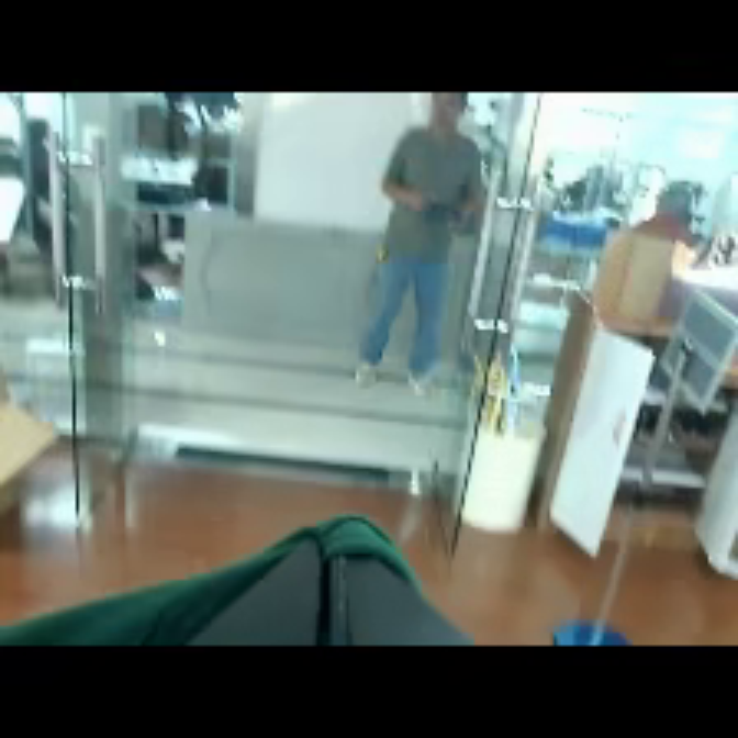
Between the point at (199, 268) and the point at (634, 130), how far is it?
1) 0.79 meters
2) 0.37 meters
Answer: 1
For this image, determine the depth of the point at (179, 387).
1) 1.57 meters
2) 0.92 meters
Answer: 1
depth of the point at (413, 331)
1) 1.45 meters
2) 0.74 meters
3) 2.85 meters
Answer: 1
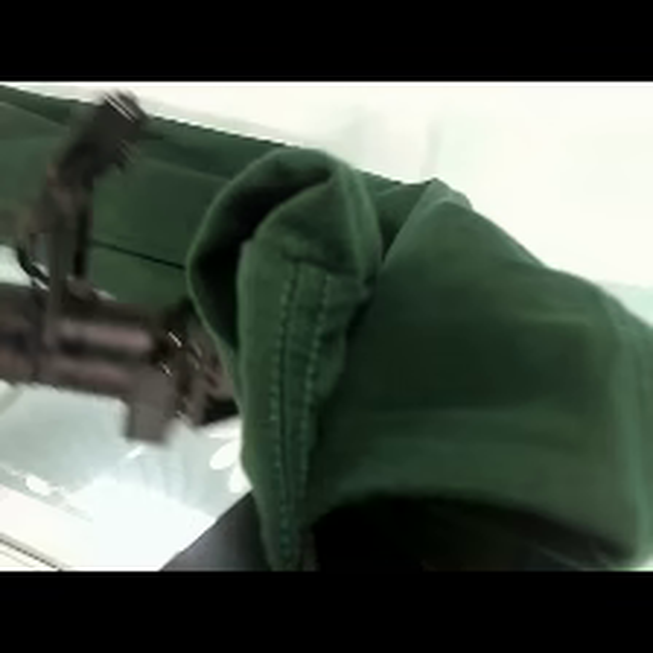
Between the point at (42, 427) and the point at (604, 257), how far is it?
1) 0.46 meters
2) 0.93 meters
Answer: 1
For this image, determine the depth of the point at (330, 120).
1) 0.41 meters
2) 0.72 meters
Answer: 1
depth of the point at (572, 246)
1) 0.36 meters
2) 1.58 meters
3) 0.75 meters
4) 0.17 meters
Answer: 1
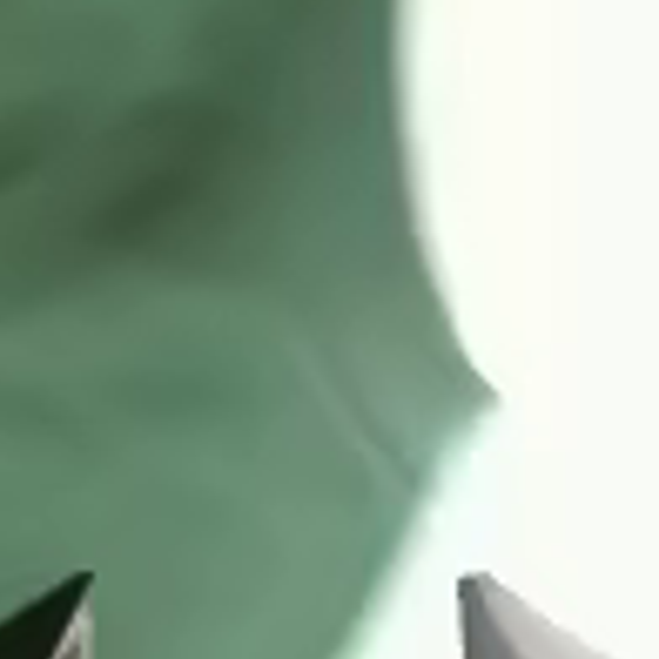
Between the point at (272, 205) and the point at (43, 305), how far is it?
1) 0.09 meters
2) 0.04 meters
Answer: 2
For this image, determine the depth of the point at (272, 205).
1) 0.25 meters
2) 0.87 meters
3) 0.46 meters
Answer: 1
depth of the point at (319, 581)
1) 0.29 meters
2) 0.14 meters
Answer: 1
